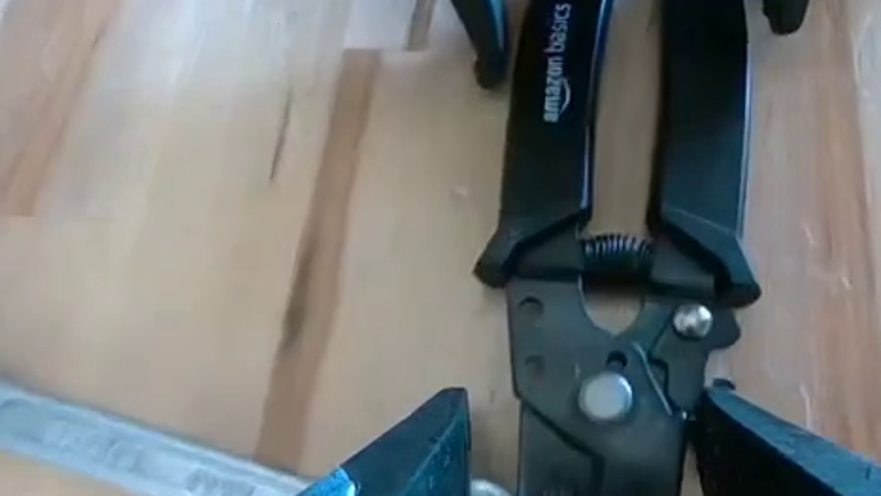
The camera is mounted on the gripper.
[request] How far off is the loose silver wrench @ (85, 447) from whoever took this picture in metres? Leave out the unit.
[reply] 0.116
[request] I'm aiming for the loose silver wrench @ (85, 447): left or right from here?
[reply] left
